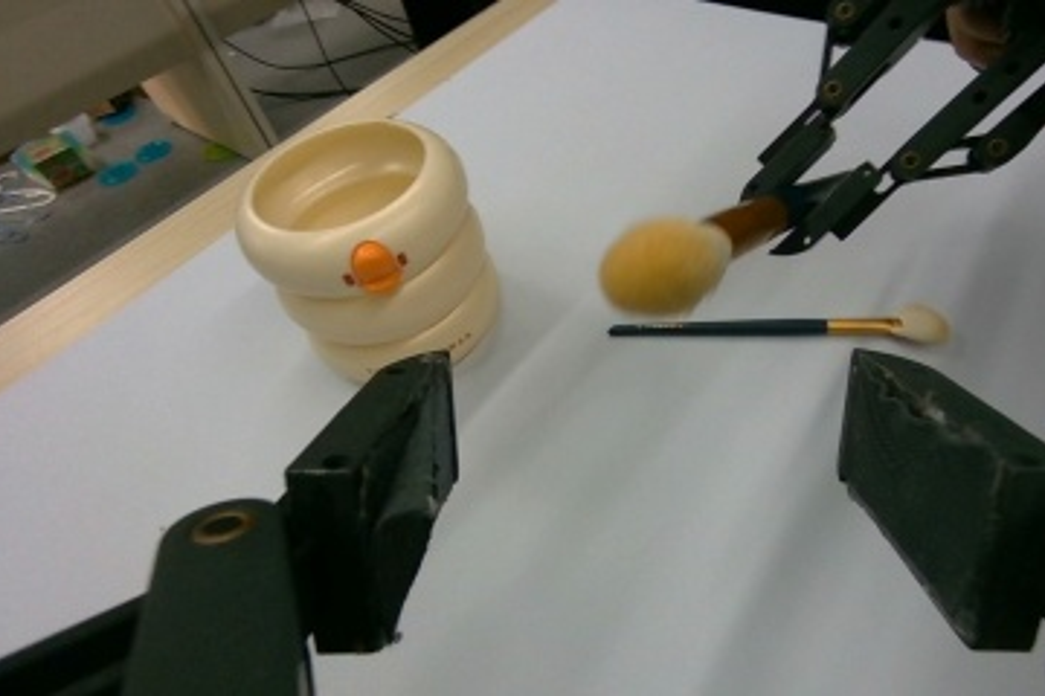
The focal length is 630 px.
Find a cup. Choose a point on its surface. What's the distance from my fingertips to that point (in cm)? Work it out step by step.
Where the fingertips would meet: at (655, 389), depth ≈ 11.4 cm
Cup: at (370, 247), depth ≈ 24.9 cm
Ahead = object depth - fingertip depth = 24.9 - 11.4 = 13.5 cm
Right of the fingertips ≈ -10.1 cm
Down from the fingertips ≈ -4.7 cm
Straight-line distance = sqrt(ahead^2 + right^2 + down^2) = sqrt(13.5^2 + (-10.1)^2 + (-4.7)^2) = 17.5 cm
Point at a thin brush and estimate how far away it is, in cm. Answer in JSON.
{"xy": [770, 329], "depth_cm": 31.5}
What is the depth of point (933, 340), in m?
0.300
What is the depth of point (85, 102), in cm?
131.0
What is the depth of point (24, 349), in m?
0.402
